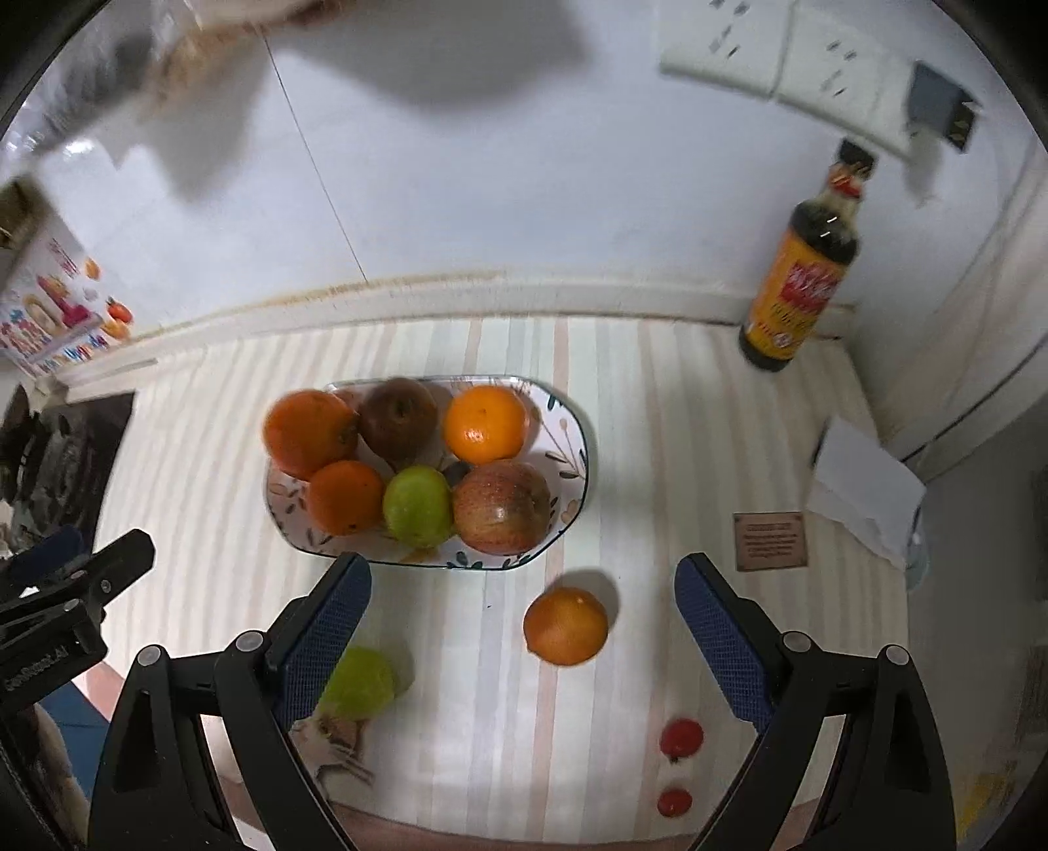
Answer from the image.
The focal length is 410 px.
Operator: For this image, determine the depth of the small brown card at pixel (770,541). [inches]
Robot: around 11.0 in
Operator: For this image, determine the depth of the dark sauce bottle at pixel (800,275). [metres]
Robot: around 0.242 m
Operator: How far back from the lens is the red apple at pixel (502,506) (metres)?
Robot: around 0.243 m
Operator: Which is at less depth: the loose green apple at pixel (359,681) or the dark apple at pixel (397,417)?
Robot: the loose green apple
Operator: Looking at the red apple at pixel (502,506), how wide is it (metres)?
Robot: around 0.064 m
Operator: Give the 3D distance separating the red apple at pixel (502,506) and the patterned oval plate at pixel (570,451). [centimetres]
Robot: around 8.3 cm
